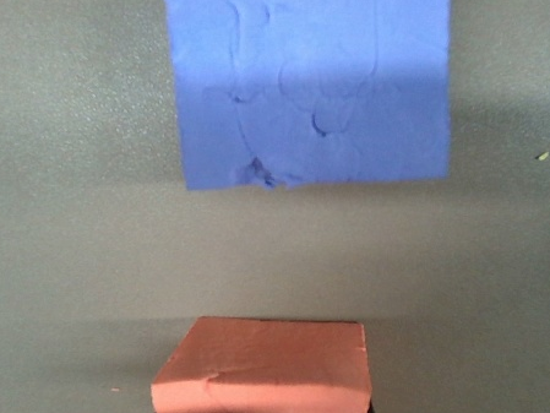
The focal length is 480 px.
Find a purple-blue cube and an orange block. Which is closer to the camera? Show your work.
Purple-blue cube: pixel (306, 72), depth: about 10.4 cm
Orange block: pixel (263, 403), depth: about 13.3 cm
Depths: 10.4 < 13.3
Closer to the camera: purple-blue cube
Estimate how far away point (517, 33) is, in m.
0.154
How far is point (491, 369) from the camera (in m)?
0.185
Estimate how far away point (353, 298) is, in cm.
17.8
